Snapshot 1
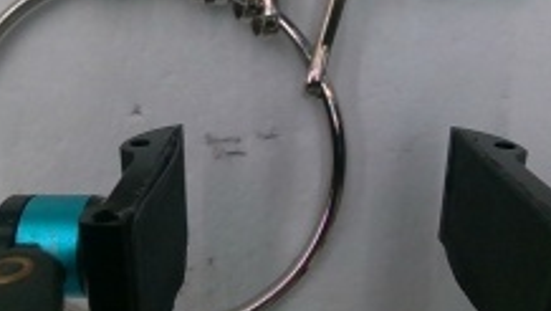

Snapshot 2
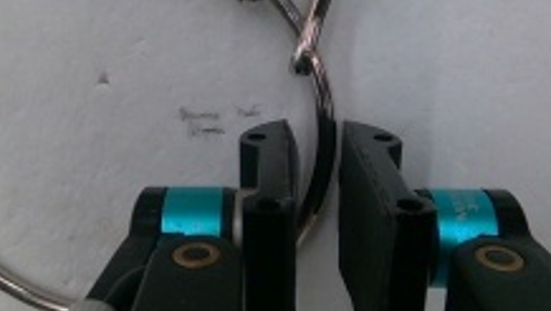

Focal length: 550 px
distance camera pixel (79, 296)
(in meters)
~0.118 m.

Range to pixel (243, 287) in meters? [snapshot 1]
~0.123 m.

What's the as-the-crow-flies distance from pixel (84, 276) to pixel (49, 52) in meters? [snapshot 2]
~0.048 m.

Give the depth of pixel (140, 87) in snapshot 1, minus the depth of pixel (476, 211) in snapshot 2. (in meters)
0.042 m.

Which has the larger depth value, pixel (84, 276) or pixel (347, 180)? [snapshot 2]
Pixel (84, 276).

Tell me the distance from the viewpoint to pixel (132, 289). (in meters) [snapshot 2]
~0.071 m.

